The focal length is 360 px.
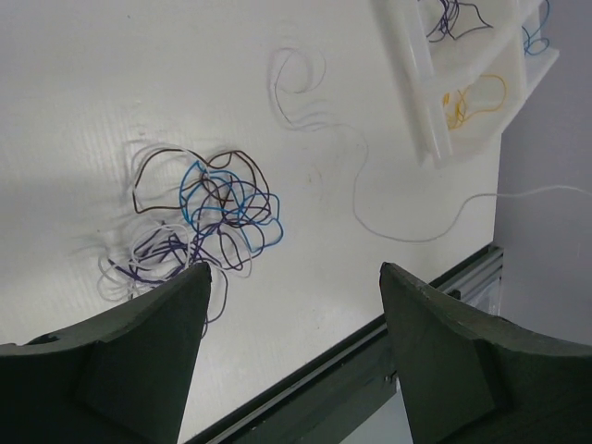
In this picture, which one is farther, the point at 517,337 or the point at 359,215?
the point at 359,215

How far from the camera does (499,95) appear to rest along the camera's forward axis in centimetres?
55.8

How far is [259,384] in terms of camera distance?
16.34 inches

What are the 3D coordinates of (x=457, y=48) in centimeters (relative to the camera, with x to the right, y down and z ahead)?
(21.2, -23.9, 48.0)

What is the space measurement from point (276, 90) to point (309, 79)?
46 millimetres

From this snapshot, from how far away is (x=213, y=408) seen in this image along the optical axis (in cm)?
37.9

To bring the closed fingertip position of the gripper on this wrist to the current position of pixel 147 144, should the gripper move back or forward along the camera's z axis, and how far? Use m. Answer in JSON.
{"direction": "forward", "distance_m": 0.139}

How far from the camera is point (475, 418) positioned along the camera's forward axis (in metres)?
0.071

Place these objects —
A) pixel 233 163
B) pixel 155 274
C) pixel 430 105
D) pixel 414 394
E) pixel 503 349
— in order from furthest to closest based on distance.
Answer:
pixel 430 105, pixel 233 163, pixel 155 274, pixel 414 394, pixel 503 349

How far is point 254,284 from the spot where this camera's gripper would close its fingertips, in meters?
0.242

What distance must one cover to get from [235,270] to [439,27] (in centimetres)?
43.0

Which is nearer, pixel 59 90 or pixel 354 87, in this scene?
pixel 59 90

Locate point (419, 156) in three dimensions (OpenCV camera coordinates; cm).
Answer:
(17.9, -10.5, 53.5)

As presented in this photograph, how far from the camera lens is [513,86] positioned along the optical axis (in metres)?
0.543

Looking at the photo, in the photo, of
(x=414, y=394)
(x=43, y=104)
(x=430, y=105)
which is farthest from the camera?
(x=430, y=105)

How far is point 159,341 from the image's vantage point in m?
0.096

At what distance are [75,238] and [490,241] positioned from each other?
2.495 feet

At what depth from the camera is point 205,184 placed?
327 mm

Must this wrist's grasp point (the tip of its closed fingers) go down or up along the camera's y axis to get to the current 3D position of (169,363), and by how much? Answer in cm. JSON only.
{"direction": "down", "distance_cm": 2.2}

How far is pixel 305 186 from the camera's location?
1.323ft

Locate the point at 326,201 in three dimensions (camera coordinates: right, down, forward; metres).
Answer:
(0.034, -0.031, 0.430)

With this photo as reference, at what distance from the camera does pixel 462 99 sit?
1.883 feet

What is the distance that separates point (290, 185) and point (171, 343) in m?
0.297

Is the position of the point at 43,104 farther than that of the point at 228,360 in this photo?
No

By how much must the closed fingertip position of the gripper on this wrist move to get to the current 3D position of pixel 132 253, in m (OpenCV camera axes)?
(-0.134, 0.004, 0.147)

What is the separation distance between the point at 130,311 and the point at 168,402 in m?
0.031

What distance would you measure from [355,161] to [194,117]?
0.213 metres
